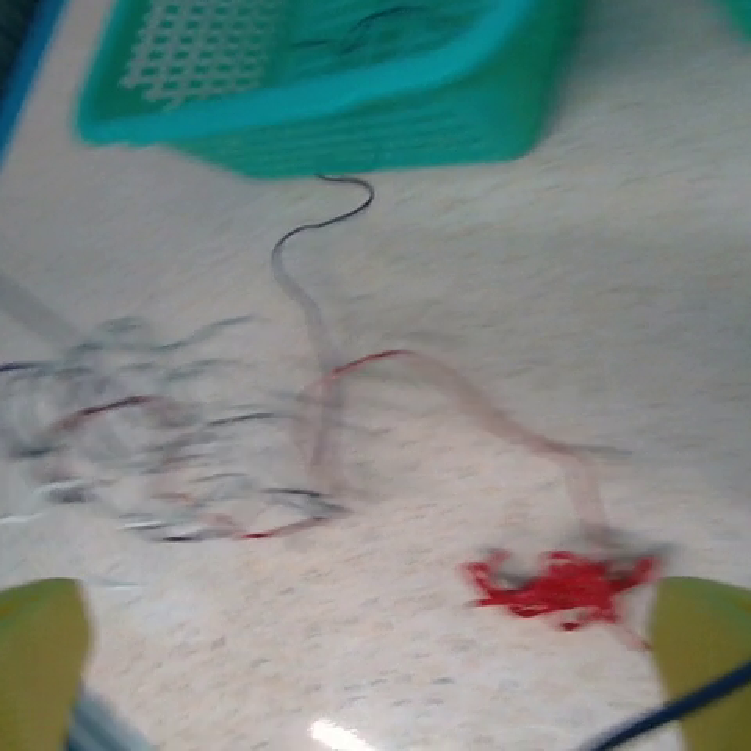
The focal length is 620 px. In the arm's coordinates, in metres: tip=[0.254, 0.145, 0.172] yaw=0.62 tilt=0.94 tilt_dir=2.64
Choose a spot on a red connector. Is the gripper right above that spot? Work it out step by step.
Red connector: pixel (560, 584)
Where the gripper would land: (594, 604)
Error right in the picture ≈ -0.011 m
Error up in the picture ≈ 0.007 m
Picture right, in the arm's axes = (cos(yaw), sin(yaw)) = (cos(0.62), sin(0.62)) = (0.814, 0.581)
Picture up, in the arm's axes = (-sin(yaw), cos(yaw)) = (-0.581, 0.814)
Move = error right × picture right + error up × picture up = -0.011 × (0.814, 0.581) + 0.007 × (-0.581, 0.814) = (-0.013, -0.001) m
Goal = tip + move = (0.254, 0.145) + (-0.013, -0.001) = (0.241, 0.144) m
Distance to move = √((-0.013)² + (-0.001)²) = 0.013 m
Lined up (within 0.02 m)? 0.013 < 0.02, so yes
